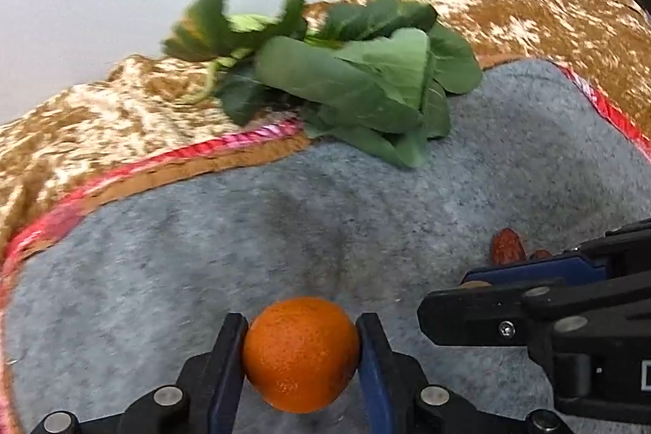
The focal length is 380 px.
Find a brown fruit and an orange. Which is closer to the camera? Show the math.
Brown fruit: at (505, 246), depth ≈ 15.2 cm
Orange: at (304, 343), depth ≈ 9.9 cm
Depths: 9.9 < 15.2
Closer: orange
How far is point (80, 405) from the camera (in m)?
0.12
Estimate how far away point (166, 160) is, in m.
0.18
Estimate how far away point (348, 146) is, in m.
0.19
